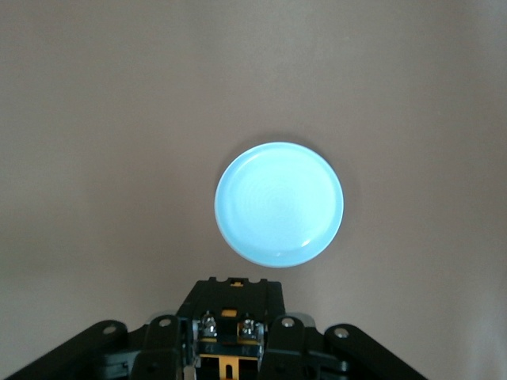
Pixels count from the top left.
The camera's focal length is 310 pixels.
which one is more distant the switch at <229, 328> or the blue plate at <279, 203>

the blue plate

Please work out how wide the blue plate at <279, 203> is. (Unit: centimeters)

18.6 cm

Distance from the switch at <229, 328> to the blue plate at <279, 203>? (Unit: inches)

13.7 in

